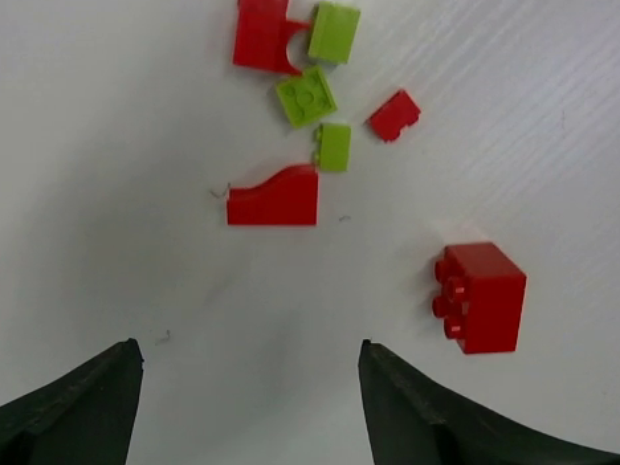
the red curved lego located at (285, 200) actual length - 31 millimetres
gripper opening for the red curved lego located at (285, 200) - 17 millimetres
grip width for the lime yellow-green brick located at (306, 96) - 16 millimetres
